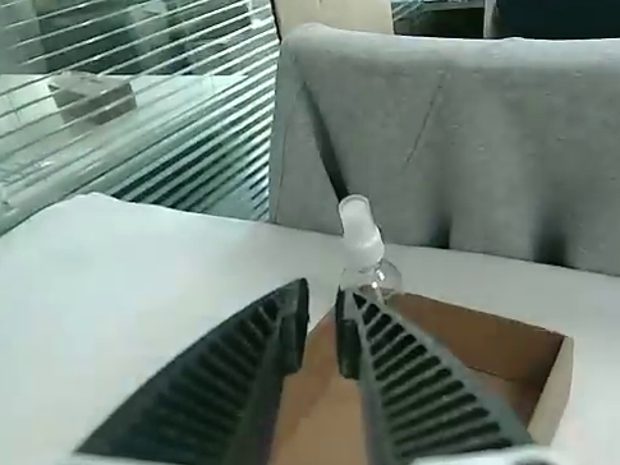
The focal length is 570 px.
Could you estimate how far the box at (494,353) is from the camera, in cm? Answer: 37.5 cm
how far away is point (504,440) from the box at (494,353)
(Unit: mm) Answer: 309 mm
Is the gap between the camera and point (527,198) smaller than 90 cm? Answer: yes
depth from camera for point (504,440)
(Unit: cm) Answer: 8.5 cm
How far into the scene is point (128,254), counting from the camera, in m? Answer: 0.613 m
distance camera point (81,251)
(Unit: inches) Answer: 25.1 in
